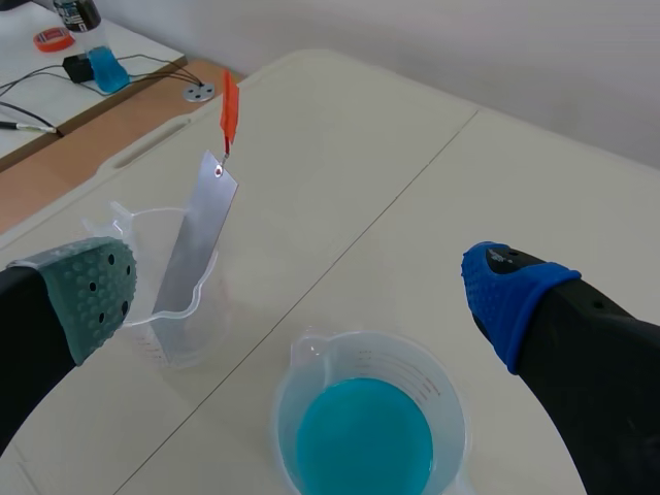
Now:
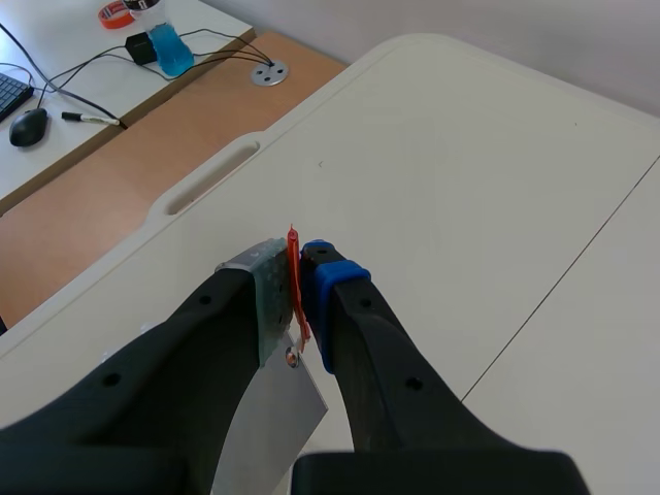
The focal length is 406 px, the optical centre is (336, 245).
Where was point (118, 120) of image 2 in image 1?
[54, 128]
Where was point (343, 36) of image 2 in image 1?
[264, 62]
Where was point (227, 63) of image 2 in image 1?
[161, 83]
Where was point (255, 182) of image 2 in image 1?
[186, 144]
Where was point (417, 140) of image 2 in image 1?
[309, 116]
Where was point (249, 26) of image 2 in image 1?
[181, 54]
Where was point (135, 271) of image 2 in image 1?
[87, 206]
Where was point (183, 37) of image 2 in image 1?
[119, 60]
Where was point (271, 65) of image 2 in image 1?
[201, 85]
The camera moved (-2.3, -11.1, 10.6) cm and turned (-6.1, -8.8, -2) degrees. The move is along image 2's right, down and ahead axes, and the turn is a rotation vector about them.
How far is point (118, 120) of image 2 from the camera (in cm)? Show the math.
Match in image 1: (54, 128)
Lens distortion: small
Without the rotation = (54, 128) rotated by (6.1, 8.8, 2) degrees = (135, 84)
Disparity in y = 84 - 120 = -36 px
Pixels from centre = 84 - 245 = -161 px
Depth = (focal length * move down - pixels from centre * move ahead) / disparity = (406 * (-11.1) - (-161) * 10.6) / (-36) = (-4506.6 - (-1706.6)) / (-36) = -2800 / (-36) = 77.8 cm
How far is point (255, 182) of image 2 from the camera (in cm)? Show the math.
Match in image 1: (186, 144)
Lens distortion: small
Without the rotation = (186, 144) rotated by (6.1, 8.8, 2) degrees = (254, 98)
Disparity in y = 98 - 182 = -84 px
Pixels from centre = 98 - 245 = -147 px
Depth = (focal length * move down - pixels from centre * move ahead) / disparity = (406 * (-11.1) - (-147) * 10.6) / (-84) = (-4506.6 - (-1558.2)) / (-84) = -2948.4 / (-84) = 35.1 cm
